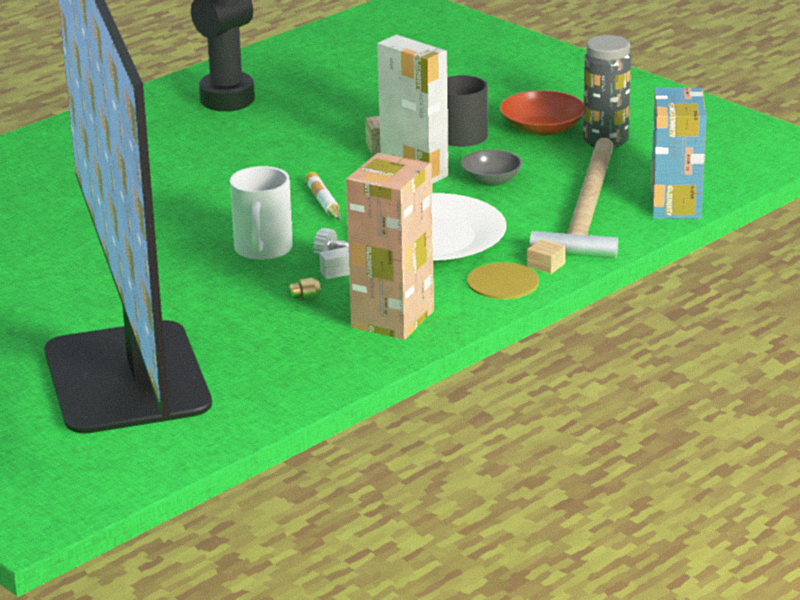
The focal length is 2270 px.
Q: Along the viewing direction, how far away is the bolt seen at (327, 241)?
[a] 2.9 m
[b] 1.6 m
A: [a] 2.9 m
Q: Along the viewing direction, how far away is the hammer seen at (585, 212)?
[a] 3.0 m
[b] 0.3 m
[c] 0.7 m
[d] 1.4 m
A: [a] 3.0 m
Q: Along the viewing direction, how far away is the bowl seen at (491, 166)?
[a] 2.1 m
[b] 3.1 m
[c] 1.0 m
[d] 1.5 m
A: [b] 3.1 m
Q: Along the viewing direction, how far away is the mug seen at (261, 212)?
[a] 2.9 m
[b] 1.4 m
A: [a] 2.9 m
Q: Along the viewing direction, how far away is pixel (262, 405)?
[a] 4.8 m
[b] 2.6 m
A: [b] 2.6 m
